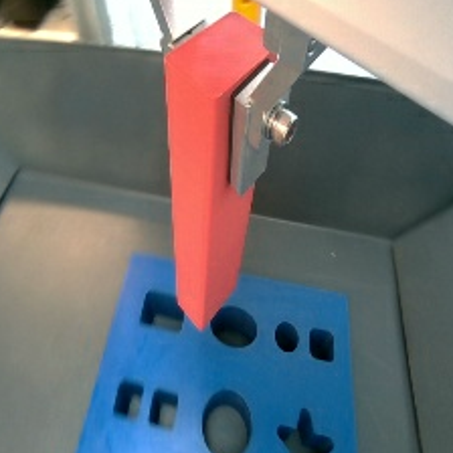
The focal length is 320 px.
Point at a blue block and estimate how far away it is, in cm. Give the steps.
Pixel: (286, 373)
Endpoints: (102, 364), (350, 364)
Size in the image = 350 − 102 = 248 px
Actual size ≈ 22.9 cm
Depth = focal length × actual size ÷ size in the image = 320 × 22.9 ÷ 248 = 29.5 cm
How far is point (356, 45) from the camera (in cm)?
7.0
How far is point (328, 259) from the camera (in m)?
0.39
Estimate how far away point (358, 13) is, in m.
0.07
